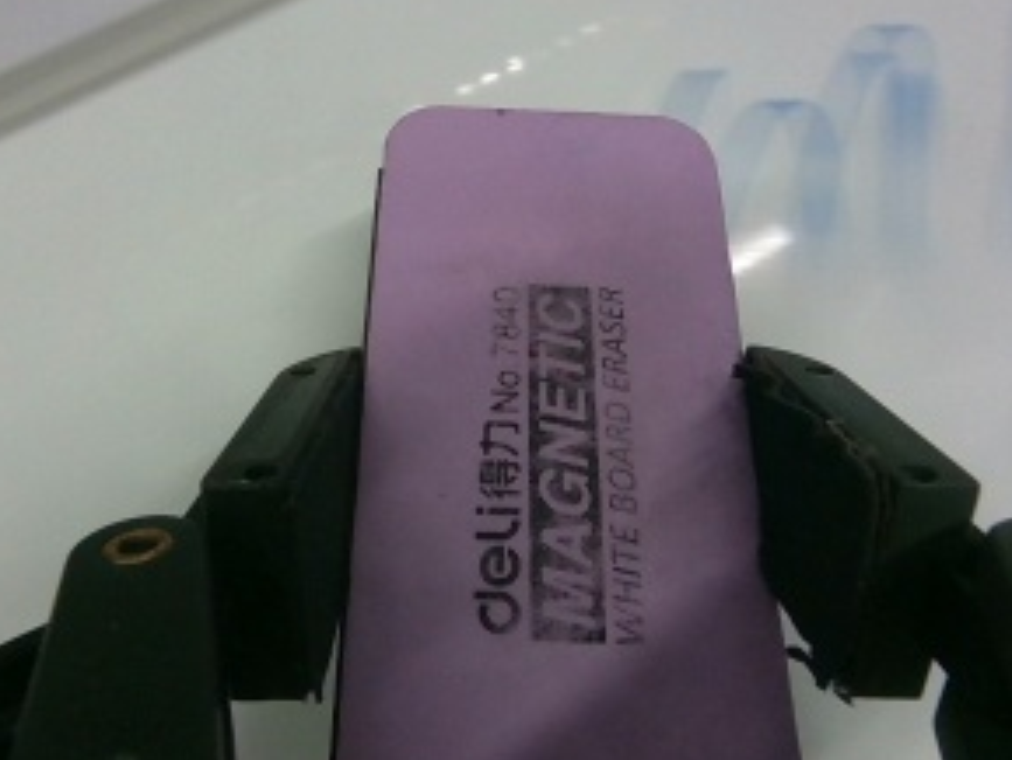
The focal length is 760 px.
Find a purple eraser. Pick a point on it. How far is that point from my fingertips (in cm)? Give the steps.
Where the fingertips would meet: at (544, 432), depth ≈ 11.4 cm
Purple eraser: at (565, 667), depth ≈ 7.6 cm
Forward = object depth − fingertip depth = 7.6 − 11.4 = -3.8 cm
Right of the fingertips ≈ -0.1 cm
Down from the fingertips ≈ 2.1 cm
Total distance = √(forward² + right² + down²) = √((-3.8)² + (-0.1)² + 2.1²) = 4.3 cm
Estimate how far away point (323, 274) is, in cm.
14.4
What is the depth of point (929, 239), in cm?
13.8
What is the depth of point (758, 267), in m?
0.14
